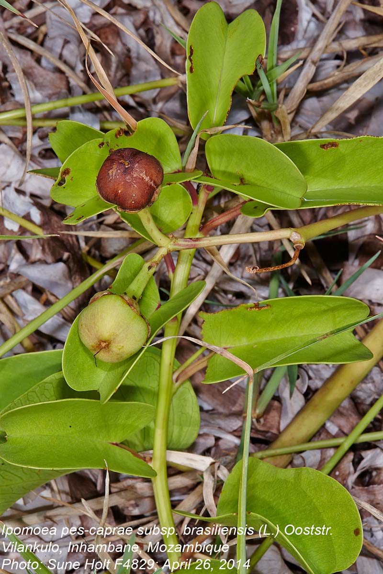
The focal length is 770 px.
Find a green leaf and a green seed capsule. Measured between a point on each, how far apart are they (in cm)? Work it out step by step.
Green leaf: pixel (284, 333), depth: about 20.4 cm
Green seed capsule: pixel (112, 327), depth: about 17.3 cm
Offset in the image plane: about 4.3 cm
Depth offset = 20.4 - 17.3 = 3.1 cm
Distance = sqrt(offset in the image plane^2 + depth offset^2) = sqrt(4.3^2 + 3.1^2) = 5.3 cm
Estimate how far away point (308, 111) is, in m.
0.25
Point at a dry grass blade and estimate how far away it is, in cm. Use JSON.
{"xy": [216, 350], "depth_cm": 18.7}
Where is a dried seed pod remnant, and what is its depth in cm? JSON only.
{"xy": [129, 180], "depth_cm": 17.0}
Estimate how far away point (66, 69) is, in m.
0.25
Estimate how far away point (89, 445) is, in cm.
19.9
